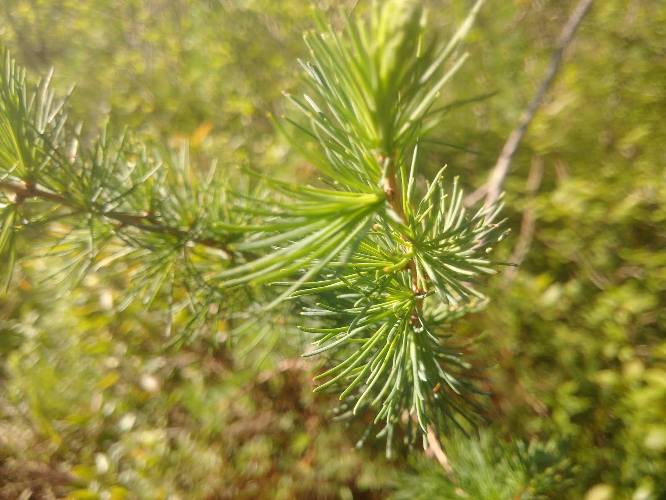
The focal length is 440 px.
* **estimated width of the dry brown stick at <526, 218>:** 0.9 cm
* **range to the dry brown stick at <526, 218>:** 31.4 cm
